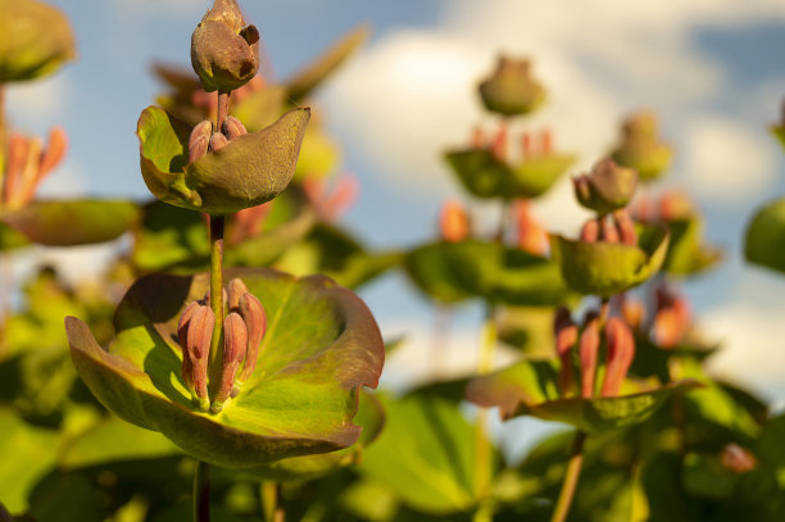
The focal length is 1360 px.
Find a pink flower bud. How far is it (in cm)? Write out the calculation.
Position in the image: (230, 357)
Endpoints: (219, 411), (239, 314)
Apparent span = √((239 - 219)² + (411 - 314)²) = 99 px
True span ≈ 1.9 cm
Depth = focal length · true span / apparent span = 1360 · 1.9 / 99 = 26.1 cm
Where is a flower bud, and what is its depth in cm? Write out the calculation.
Position in the image: (198, 352)
Endpoints: (200, 304), (202, 408)
Apparent span = √((202 - 200)² + (408 - 304)²) = 104 px
True span ≈ 2.0 cm
Depth = focal length · true span / apparent span = 1360 · 2.0 / 104 = 26.2 cm
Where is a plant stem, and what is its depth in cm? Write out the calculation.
Position in the image: (482, 413)
Endpoints: (477, 516), (490, 305)
Apparent span = √((490 - 477)² + (516 - 305)²) = 211 px
True span ≈ 6.9 cm
Depth = focal length · true span / apparent span = 1360 · 6.9 / 211 = 44.5 cm
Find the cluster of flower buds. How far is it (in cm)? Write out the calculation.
Position in the image: (234, 345)
Endpoints: (200, 407), (241, 281)
Apparent span = √((241 - 200)² + (407 - 281)²) = 133 px
True span ≈ 2.6 cm
Depth = focal length · true span / apparent span = 1360 · 2.6 / 133 = 26.6 cm
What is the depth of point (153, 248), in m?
0.42
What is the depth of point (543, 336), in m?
0.58
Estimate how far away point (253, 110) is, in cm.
39.1
